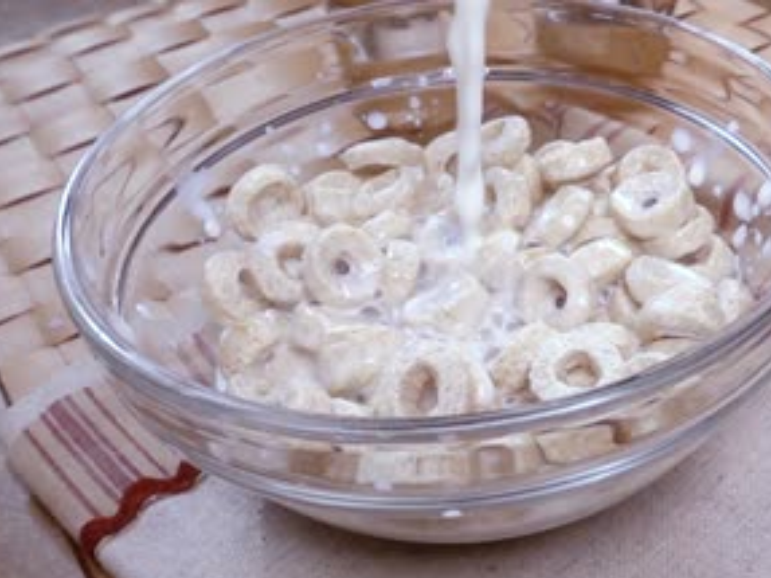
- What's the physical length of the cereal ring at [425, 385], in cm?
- Around 1.5 centimeters long.
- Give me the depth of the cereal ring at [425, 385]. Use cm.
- The cereal ring at [425, 385] sits about 26.0 centimeters away.
